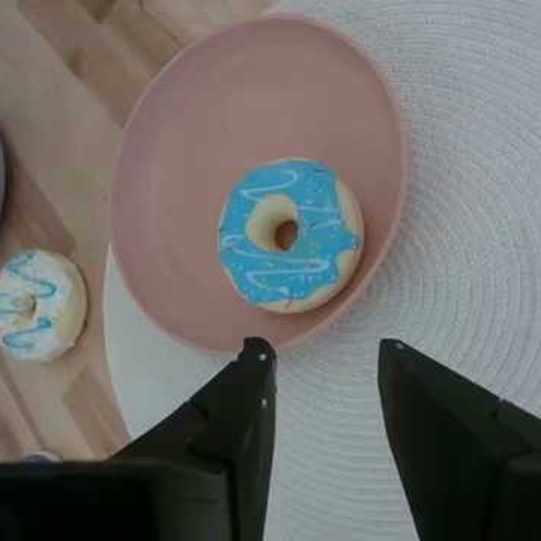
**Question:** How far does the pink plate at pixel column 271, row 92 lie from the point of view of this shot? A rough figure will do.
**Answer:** approx. 30cm

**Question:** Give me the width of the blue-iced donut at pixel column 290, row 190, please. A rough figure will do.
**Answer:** approx. 8cm

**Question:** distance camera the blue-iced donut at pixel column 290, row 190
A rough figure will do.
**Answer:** approx. 25cm

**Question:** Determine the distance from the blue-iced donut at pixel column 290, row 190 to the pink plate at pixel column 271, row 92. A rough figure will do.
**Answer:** approx. 8cm

